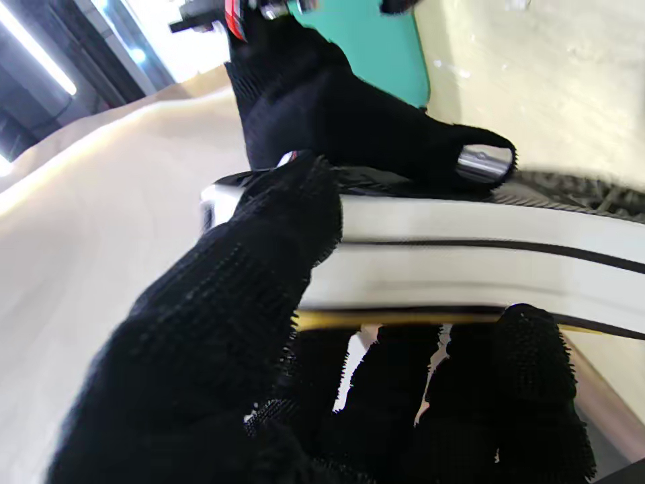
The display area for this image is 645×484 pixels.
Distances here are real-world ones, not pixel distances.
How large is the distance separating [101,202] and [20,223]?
160mm

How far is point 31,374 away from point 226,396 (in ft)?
2.24

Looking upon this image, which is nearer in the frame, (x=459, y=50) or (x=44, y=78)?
(x=459, y=50)

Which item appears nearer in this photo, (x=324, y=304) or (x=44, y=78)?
(x=324, y=304)

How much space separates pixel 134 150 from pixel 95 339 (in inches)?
14.75

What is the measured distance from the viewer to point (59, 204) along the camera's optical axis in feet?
2.37

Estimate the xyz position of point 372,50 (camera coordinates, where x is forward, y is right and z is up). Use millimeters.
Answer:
(400, 54, 204)

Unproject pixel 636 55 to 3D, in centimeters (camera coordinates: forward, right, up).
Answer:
(19.1, 16.7, 9.9)

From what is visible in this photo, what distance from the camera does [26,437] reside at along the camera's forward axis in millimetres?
508

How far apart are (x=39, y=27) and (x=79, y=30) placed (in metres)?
0.26

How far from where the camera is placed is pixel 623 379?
328 mm

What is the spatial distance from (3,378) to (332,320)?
27.02 inches

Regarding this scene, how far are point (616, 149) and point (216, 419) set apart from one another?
0.925 feet

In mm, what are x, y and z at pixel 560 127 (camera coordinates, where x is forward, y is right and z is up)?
(270, 177, 85)

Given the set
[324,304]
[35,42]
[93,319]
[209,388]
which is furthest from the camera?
[35,42]

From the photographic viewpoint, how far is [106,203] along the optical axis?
2.337 feet

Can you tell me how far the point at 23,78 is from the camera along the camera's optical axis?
2836mm

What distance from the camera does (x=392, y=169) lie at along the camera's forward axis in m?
0.14

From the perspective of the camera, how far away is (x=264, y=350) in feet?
0.23

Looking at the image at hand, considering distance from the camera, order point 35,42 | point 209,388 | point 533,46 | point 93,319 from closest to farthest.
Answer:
point 209,388 → point 533,46 → point 93,319 → point 35,42

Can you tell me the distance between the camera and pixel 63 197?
28.67 inches

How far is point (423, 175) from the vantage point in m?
0.14

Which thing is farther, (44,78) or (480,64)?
(44,78)
